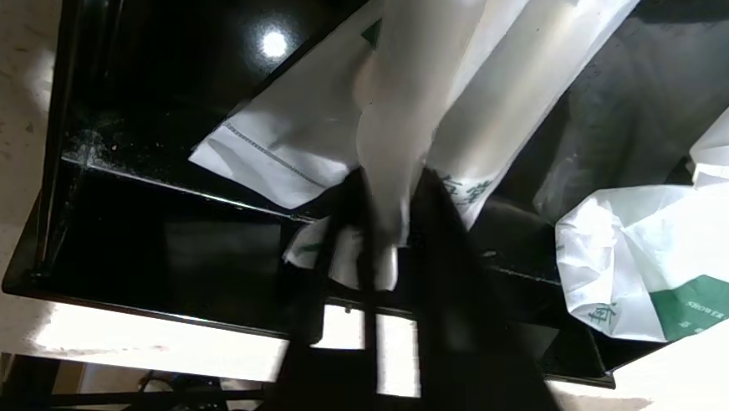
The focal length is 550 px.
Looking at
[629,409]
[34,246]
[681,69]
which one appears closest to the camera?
[34,246]

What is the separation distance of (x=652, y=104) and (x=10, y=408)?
0.421m

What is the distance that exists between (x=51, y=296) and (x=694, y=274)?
0.546ft

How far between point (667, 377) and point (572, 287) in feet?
0.709

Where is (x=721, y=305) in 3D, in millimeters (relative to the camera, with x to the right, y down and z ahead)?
(97, 27, 151)

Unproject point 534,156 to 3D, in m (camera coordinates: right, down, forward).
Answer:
(0.055, -0.016, 0.182)

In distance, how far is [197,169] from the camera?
16.6cm

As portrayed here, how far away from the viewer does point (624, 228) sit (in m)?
0.159

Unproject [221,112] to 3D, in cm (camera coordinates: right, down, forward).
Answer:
(-4.0, -2.6, 15.1)

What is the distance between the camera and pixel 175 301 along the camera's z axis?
0.494 ft

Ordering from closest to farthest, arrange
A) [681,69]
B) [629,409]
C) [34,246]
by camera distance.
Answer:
[34,246] < [681,69] < [629,409]

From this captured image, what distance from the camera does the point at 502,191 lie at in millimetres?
192

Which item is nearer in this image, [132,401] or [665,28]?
[665,28]

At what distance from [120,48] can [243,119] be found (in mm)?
35

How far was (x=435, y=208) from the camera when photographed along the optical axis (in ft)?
0.381

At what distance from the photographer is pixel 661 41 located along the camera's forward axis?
0.153 m

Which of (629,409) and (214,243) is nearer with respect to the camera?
(214,243)

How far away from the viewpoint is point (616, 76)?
0.161 m

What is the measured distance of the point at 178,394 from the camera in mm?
417

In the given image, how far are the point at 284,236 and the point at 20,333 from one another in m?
0.153

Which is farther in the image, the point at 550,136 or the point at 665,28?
the point at 550,136

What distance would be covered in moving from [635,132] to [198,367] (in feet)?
0.767

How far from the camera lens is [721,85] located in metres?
0.163
